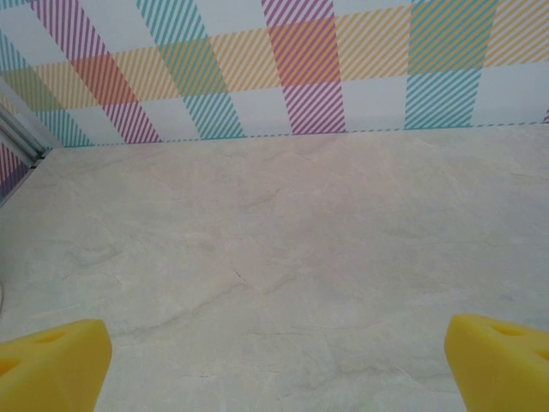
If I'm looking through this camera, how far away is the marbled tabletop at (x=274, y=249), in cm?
That's 41.5 centimetres.

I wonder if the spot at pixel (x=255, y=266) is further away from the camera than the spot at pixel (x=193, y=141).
No

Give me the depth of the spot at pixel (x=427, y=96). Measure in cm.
It's 46.2 centimetres away.

